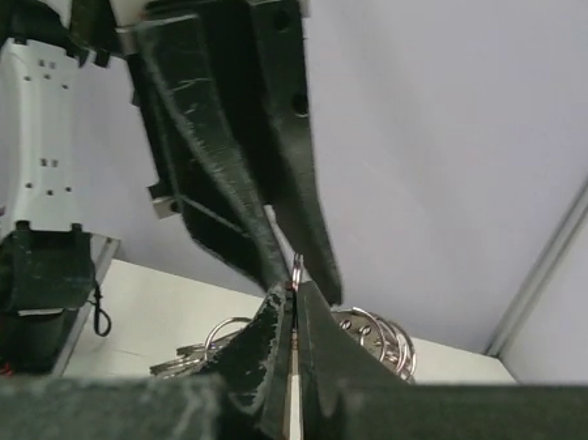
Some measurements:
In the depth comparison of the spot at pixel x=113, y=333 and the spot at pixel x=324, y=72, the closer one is the spot at pixel x=113, y=333.
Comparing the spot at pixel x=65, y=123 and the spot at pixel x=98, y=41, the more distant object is the spot at pixel x=65, y=123.
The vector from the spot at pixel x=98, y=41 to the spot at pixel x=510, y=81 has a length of 67.4 cm.
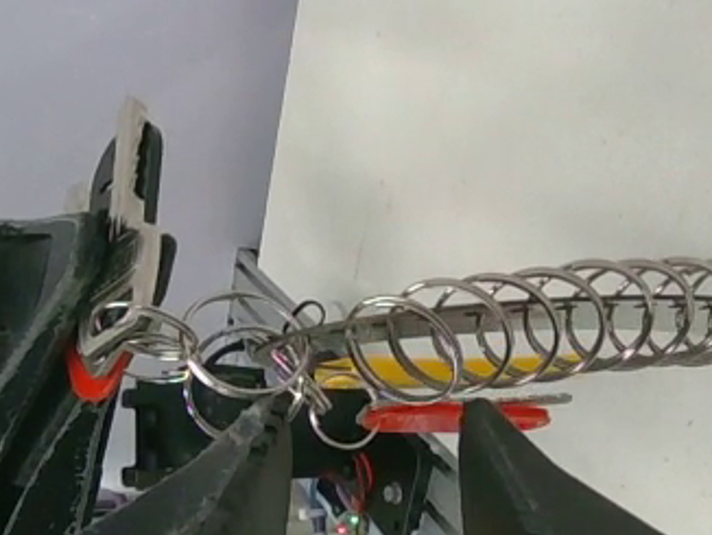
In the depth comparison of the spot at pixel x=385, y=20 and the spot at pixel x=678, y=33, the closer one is the spot at pixel x=678, y=33.
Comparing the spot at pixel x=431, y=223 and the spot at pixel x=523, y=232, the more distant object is the spot at pixel x=431, y=223.
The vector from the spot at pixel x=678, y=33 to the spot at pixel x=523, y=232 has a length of 12.3 cm.
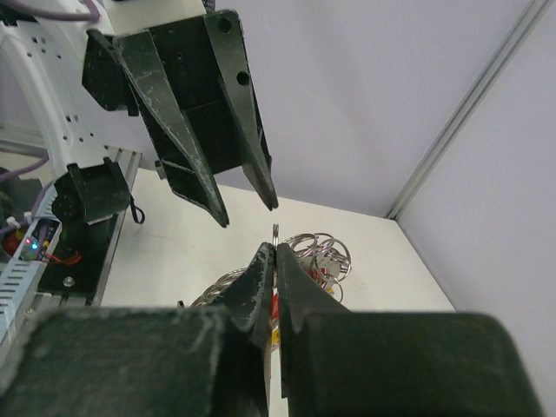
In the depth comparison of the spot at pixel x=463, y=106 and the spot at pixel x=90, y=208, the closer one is the spot at pixel x=90, y=208.
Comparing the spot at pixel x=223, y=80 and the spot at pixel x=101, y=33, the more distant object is the spot at pixel x=101, y=33.
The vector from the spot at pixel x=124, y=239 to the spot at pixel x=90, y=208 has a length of 14.1 cm.
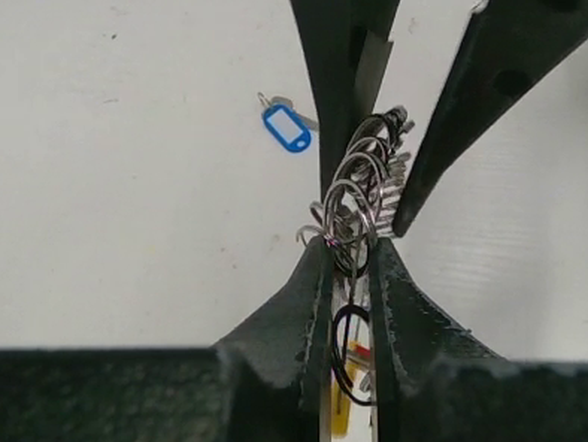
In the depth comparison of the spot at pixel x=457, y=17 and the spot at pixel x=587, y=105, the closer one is the spot at pixel x=587, y=105.
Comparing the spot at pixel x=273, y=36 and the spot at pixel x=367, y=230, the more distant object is the spot at pixel x=273, y=36.
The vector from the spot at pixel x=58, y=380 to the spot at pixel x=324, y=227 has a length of 11.9 cm.
